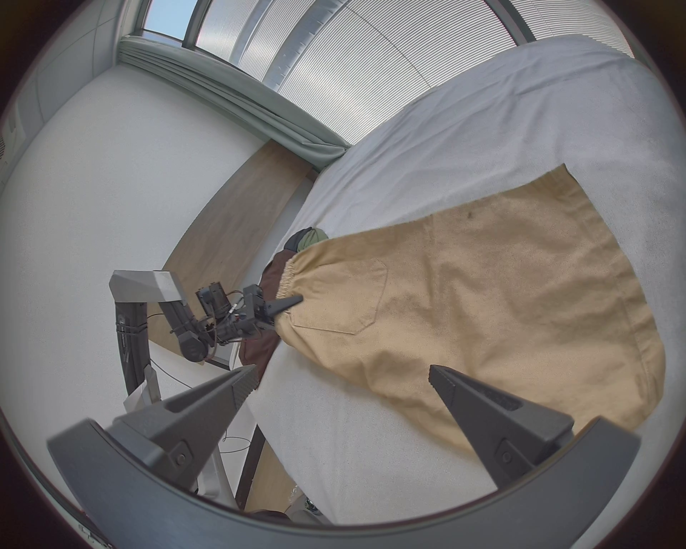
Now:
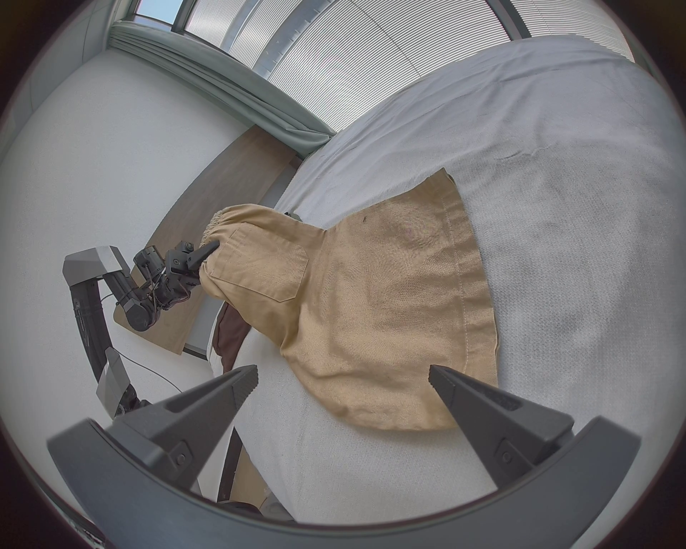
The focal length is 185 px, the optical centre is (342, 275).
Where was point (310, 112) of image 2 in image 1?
[325, 125]
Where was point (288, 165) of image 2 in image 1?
[305, 178]
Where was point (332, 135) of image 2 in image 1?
[348, 148]
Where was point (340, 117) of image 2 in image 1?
[353, 129]
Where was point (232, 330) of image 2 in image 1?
[261, 343]
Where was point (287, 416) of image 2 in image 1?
[328, 427]
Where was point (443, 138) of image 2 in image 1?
[467, 157]
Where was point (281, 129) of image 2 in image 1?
[297, 143]
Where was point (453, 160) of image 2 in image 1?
[479, 182]
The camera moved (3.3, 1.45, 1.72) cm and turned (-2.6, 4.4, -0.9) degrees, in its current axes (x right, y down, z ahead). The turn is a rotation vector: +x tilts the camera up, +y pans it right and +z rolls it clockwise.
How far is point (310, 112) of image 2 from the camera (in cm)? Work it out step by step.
Match in image 1: (325, 125)
Lens distortion: too large to triangulate
Depth ≈ 94.9 cm
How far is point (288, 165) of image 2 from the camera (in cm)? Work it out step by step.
Match in image 1: (305, 178)
Lens distortion: too large to triangulate
Depth ≈ 119.9 cm
